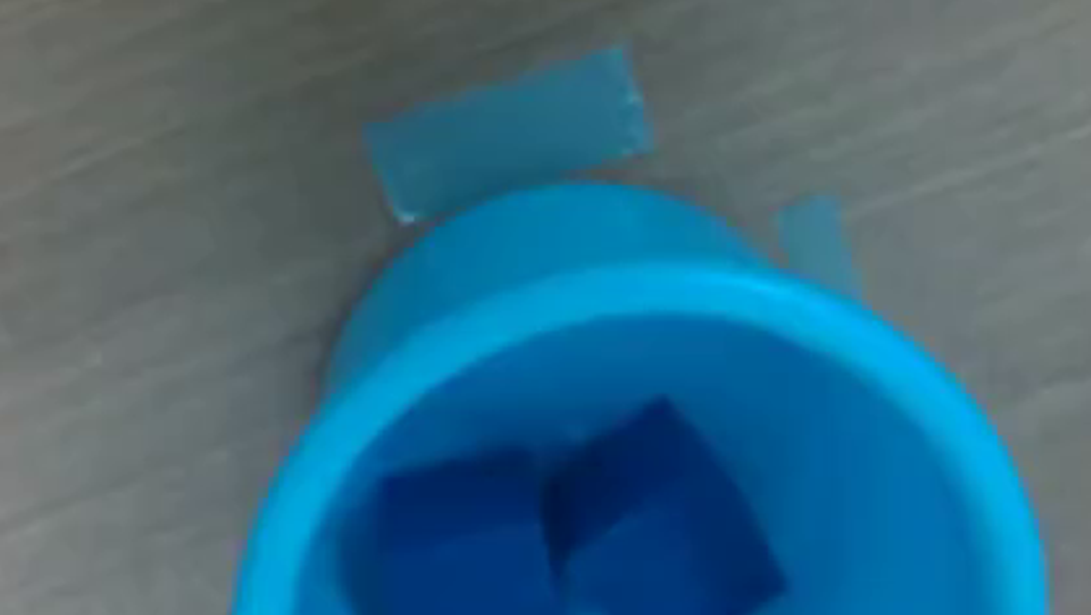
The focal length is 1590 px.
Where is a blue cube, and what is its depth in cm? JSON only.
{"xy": [660, 540], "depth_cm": 24.2}
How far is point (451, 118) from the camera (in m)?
0.254
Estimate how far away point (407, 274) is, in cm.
23.8
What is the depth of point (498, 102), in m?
0.254
